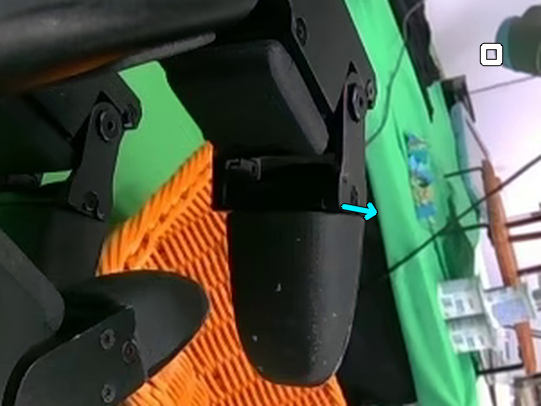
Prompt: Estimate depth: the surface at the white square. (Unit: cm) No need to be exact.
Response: 196

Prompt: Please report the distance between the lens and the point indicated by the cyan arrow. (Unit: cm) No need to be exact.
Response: 89

